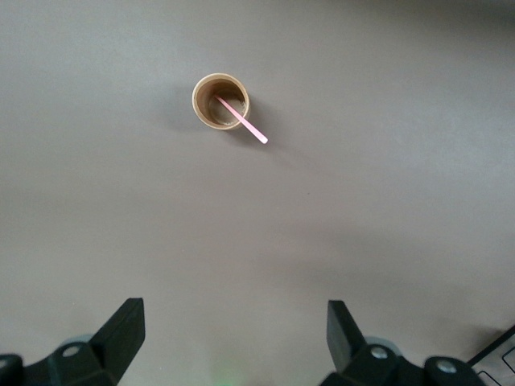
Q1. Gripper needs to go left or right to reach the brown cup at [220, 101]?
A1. Left

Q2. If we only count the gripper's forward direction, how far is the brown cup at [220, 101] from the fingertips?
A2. Approx. 37.2 cm

